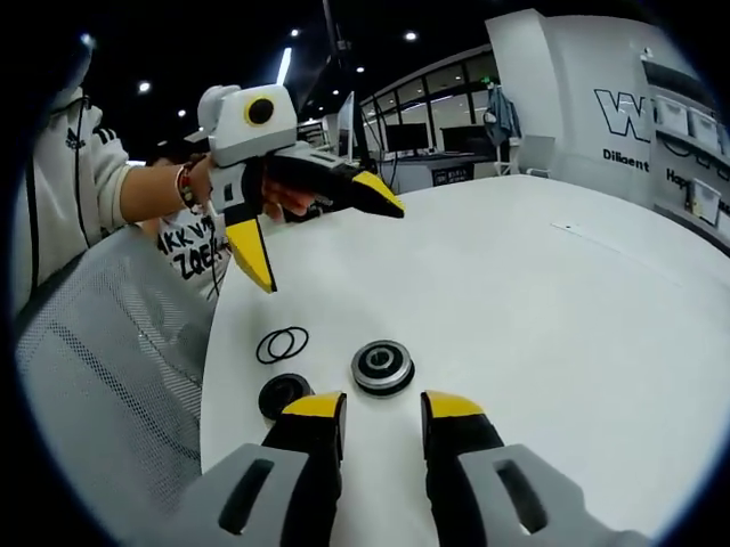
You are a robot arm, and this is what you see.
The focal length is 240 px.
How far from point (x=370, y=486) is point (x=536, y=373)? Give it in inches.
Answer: 5.3 inches
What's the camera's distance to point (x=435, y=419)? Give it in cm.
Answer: 7.7 centimetres
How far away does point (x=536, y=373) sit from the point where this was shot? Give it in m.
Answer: 0.136 metres
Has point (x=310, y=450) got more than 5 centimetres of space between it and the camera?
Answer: yes
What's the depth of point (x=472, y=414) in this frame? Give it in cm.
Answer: 7.5 centimetres
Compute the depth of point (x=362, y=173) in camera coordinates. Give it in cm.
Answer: 18.5 centimetres
